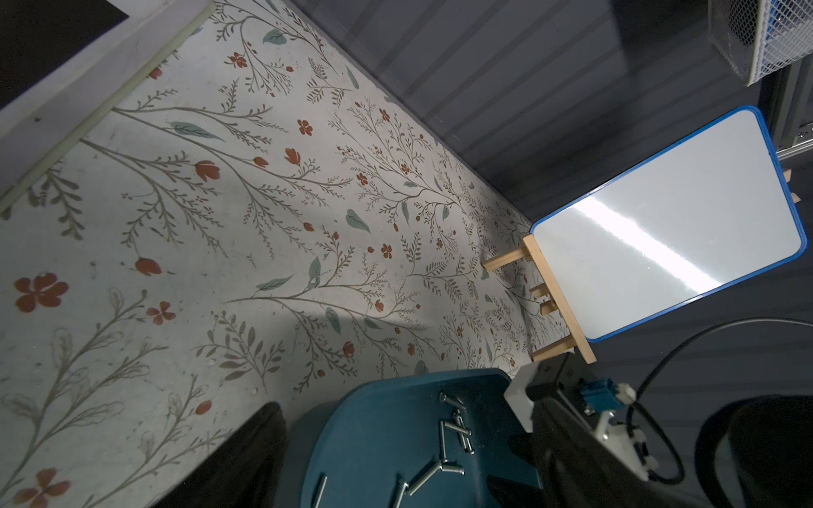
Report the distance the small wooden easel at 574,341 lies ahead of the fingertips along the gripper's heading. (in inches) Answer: 11.0 in.
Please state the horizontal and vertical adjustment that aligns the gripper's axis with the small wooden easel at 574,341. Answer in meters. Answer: 0.267 m right, then 0.229 m down.
